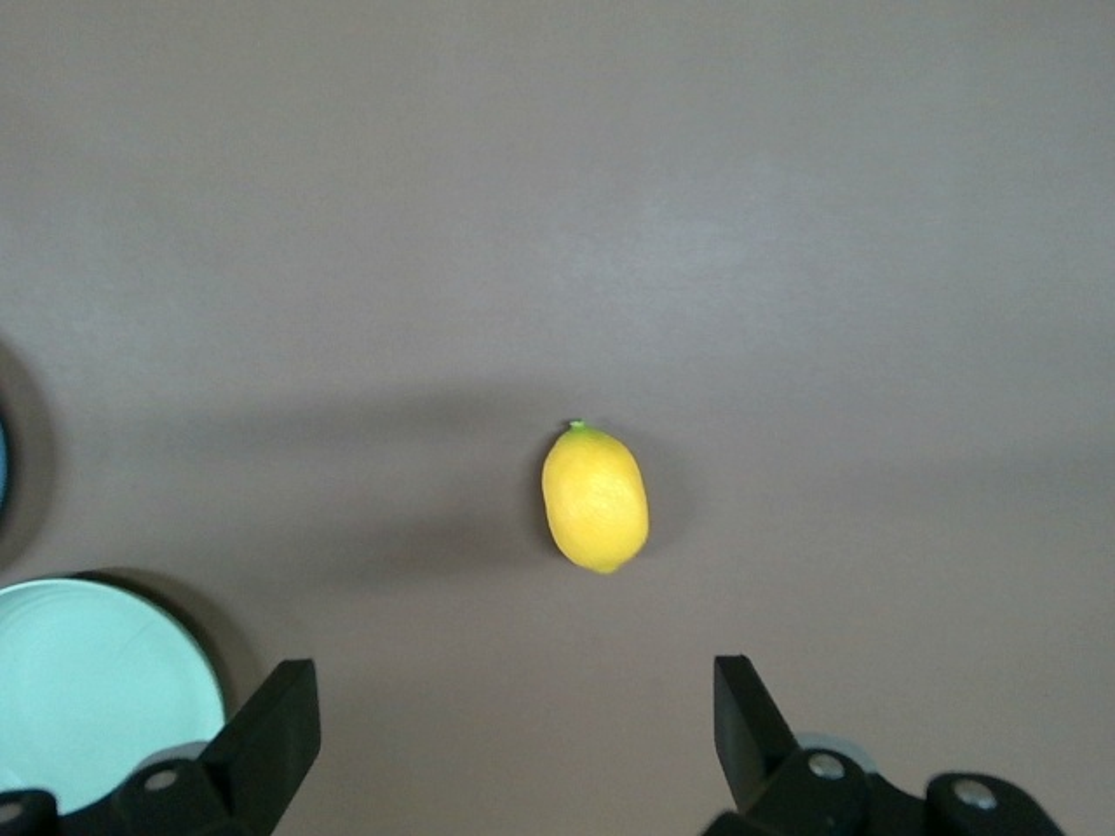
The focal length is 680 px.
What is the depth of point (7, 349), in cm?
42.7
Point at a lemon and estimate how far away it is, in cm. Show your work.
Location: (594, 492)
Edge pixels: (579, 422), (609, 572)
Apparent size = √((609 − 579)² + (572 − 422)²) = 153 px
Actual size ≈ 8.8 cm
Depth = focal length × actual size ÷ apparent size = 680 × 8.8 ÷ 153 = 39.1 cm
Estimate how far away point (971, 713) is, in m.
0.454
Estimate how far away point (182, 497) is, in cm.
43.8
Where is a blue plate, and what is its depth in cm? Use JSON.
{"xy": [107, 680], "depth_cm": 44.4}
